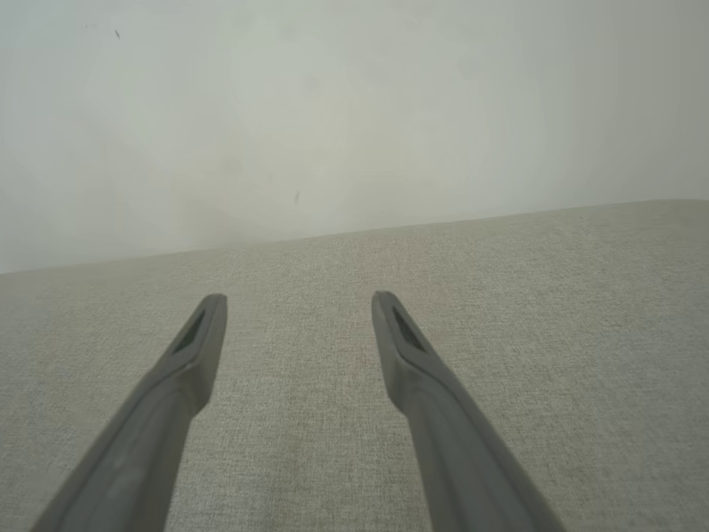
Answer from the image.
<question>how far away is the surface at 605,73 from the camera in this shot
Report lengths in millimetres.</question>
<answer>Around 468 mm</answer>
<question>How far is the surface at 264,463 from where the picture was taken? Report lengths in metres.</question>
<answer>Around 0.157 m</answer>
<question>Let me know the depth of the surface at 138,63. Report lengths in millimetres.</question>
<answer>Around 456 mm</answer>
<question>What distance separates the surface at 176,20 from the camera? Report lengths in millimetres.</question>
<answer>Around 436 mm</answer>
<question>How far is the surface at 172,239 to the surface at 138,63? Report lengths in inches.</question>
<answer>Around 9.8 in</answer>
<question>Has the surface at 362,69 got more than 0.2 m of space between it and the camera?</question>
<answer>Yes</answer>
